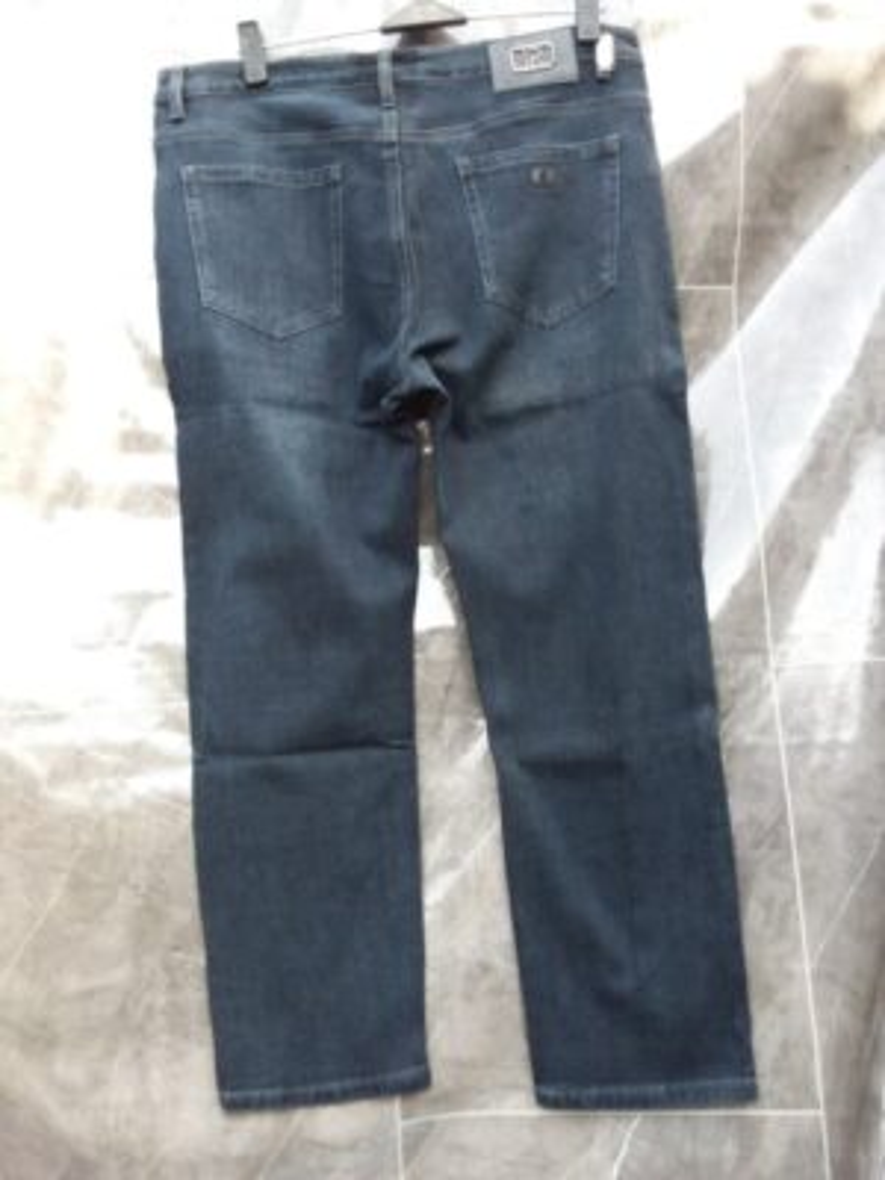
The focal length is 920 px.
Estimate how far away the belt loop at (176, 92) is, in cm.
94.0
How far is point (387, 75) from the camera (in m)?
0.924
